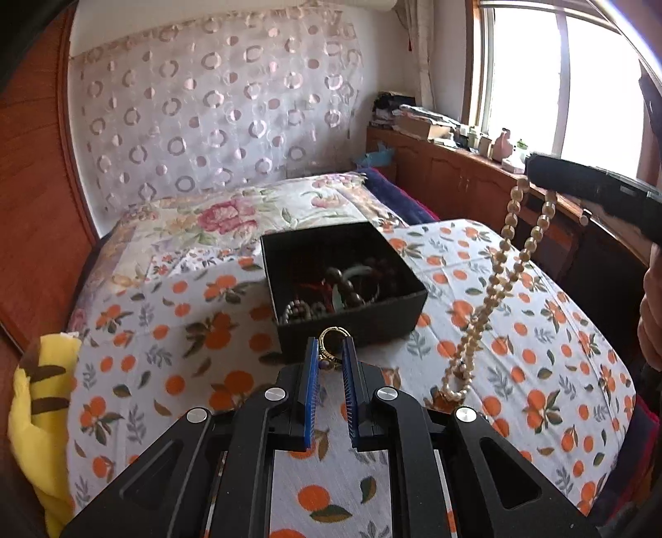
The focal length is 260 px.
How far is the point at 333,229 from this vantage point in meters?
0.281

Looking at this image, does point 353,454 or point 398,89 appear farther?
point 398,89

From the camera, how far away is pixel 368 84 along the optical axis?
1687mm

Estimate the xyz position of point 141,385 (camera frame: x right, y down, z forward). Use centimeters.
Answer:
(-17.9, 9.9, 17.7)

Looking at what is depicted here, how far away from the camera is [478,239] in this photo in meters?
0.385

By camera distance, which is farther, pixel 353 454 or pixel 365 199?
pixel 365 199

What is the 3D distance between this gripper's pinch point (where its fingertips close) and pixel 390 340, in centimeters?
11.9

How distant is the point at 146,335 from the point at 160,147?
1900 mm

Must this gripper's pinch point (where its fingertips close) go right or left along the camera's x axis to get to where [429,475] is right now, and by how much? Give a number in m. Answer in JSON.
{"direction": "right", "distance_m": 0.024}

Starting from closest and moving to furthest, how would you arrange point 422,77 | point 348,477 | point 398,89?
point 348,477
point 422,77
point 398,89

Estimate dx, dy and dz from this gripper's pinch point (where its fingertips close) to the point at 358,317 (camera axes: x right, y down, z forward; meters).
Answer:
(0.022, -0.008, 0.060)

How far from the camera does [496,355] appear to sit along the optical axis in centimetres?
21.3

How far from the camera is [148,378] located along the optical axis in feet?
0.607

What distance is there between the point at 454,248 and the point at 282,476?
0.367m

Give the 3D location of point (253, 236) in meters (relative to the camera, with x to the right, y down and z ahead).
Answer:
(-0.282, -0.163, 0.887)

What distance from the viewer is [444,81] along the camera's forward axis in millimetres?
1432

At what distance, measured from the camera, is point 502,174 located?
1038mm

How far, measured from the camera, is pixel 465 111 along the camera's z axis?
1.425 m

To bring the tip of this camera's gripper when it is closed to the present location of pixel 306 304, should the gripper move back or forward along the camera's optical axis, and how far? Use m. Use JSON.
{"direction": "forward", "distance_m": 0.117}

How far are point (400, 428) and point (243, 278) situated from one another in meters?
0.270

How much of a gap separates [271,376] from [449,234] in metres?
0.351

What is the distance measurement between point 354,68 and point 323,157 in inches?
34.15

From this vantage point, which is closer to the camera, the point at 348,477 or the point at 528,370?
the point at 348,477

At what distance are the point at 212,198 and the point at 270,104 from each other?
1.021 m

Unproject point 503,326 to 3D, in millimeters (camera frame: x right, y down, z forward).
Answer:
(200, 52, 243)

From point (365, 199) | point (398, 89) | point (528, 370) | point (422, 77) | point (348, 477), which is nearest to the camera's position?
point (348, 477)

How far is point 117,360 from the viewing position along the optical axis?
192mm
